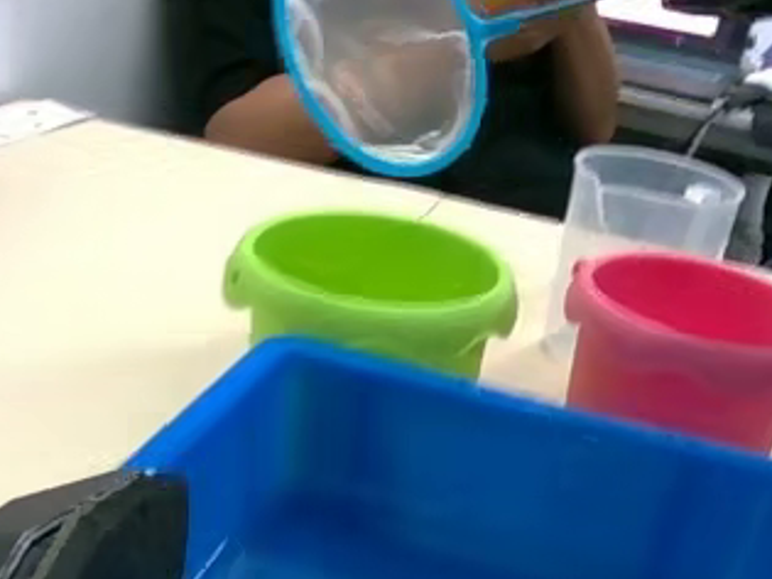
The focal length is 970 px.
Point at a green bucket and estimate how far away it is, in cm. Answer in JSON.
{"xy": [363, 305], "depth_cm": 35.6}
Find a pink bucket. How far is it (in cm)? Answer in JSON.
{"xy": [694, 347], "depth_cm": 37.8}
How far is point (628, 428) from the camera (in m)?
0.329
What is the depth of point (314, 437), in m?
0.355
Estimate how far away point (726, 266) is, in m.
0.484
